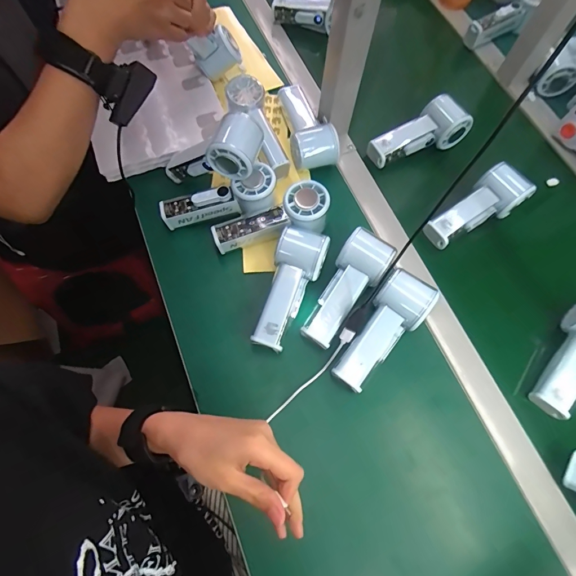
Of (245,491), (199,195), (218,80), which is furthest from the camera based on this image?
(218,80)

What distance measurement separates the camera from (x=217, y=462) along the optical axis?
29.1 centimetres

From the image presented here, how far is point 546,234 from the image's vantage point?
26.98 inches

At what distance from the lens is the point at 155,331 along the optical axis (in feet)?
3.84

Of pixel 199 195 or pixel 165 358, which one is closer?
pixel 199 195

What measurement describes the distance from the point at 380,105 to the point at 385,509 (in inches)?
35.93

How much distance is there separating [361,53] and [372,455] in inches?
18.88

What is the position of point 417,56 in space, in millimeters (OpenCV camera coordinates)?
(308, -551, 858)

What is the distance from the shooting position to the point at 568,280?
699 millimetres

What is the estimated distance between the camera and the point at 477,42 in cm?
65.0

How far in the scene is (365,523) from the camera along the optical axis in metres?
0.39

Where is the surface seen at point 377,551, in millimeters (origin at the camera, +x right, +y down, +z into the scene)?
(94, 276, 378)

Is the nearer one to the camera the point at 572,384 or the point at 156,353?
the point at 572,384

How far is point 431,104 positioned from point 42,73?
0.50m

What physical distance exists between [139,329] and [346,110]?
921 millimetres

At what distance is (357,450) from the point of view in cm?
41.2

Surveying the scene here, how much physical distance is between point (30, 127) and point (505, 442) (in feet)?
2.04

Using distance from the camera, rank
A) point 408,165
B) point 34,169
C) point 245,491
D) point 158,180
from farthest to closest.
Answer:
point 408,165, point 158,180, point 34,169, point 245,491

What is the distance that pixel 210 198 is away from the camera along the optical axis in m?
0.47

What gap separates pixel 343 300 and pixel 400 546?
26.7cm

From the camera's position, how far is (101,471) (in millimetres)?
320

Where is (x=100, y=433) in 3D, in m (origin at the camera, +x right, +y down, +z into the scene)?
(-0.202, 0.157, 0.389)

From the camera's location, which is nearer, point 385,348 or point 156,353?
point 385,348
